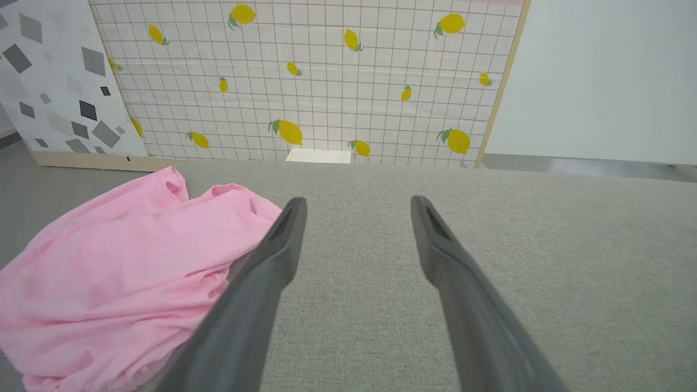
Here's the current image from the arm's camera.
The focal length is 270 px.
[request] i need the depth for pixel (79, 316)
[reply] 16.7 cm.
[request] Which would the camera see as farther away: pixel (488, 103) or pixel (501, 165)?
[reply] Pixel (501, 165) sits farther back.
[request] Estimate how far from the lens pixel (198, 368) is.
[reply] I'd estimate 5.0 cm.
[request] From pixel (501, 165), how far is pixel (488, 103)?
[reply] Straight line: 40.7 cm.
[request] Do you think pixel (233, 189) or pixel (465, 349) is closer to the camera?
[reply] pixel (465, 349)
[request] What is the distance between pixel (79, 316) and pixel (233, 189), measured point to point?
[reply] My estimate is 19.7 cm.
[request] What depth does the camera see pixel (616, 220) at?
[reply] Estimated at 32.4 cm.
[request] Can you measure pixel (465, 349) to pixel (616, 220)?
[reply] My estimate is 41.4 cm.
